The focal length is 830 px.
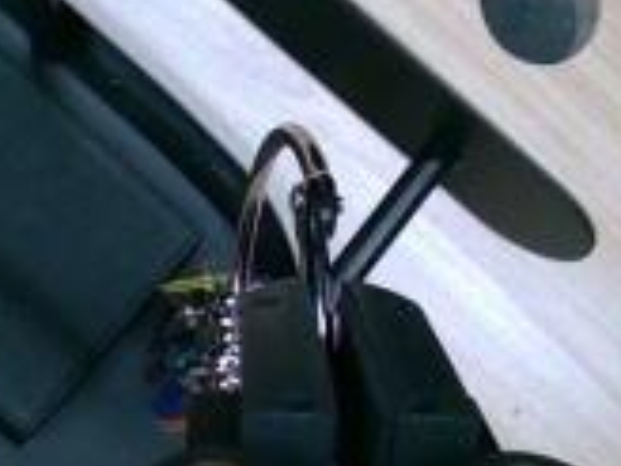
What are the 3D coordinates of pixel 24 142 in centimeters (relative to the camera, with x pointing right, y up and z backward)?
(-10.0, 3.1, -28.7)

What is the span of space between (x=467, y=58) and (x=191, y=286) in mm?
137

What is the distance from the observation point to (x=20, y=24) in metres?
0.29

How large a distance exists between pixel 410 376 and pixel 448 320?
0.769 feet

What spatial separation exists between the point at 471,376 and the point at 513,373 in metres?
0.02

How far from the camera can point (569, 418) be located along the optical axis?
12.70 inches

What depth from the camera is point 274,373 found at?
86 millimetres

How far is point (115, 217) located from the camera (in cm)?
29.1

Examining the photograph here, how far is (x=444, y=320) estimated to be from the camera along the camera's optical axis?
0.32 m

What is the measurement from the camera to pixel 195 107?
1.000 feet

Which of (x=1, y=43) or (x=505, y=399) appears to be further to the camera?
(x=505, y=399)

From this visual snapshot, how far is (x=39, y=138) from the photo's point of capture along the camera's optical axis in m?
0.29

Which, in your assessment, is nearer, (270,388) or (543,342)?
(270,388)

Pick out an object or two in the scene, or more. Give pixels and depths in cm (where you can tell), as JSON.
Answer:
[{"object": "charm", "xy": [191, 339], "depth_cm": 29.0}, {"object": "ring", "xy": [282, 161]}, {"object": "hook peg", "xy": [403, 198]}]

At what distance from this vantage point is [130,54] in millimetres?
301

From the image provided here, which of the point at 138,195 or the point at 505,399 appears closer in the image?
the point at 138,195

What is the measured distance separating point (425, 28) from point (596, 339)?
137 millimetres

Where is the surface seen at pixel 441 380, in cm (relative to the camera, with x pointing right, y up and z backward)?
(1.3, -1.5, -8.5)
